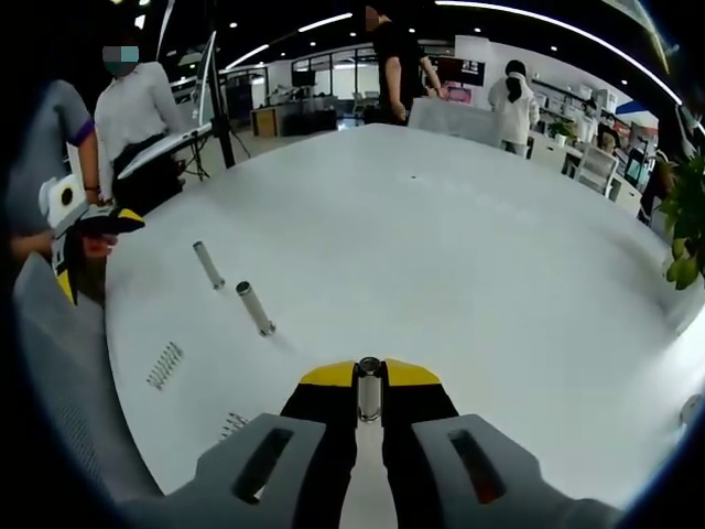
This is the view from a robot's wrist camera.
How far back from the lens is point [196, 228]?
A: 32.4 cm
B: 80.5 cm
C: 51.1 cm
D: 20.5 cm
A
is point [315, 84] closer than 900 cm to the camera
A: No
B: Yes
B
Checking: how far is point [334, 330] from my camera right now?
A: 2.4 cm
B: 4.8 cm
C: 18.9 cm
D: 9.5 cm
C
Pick the nearer of point [260, 206] and point [449, 375].
A: point [449, 375]
B: point [260, 206]
A
Out of point [306, 107] and point [516, 363], which is closer in?
A: point [516, 363]
B: point [306, 107]
A
Any idea how far point [449, 375] is from point [315, 84]?
A: 513.3 cm
B: 265.1 cm
A
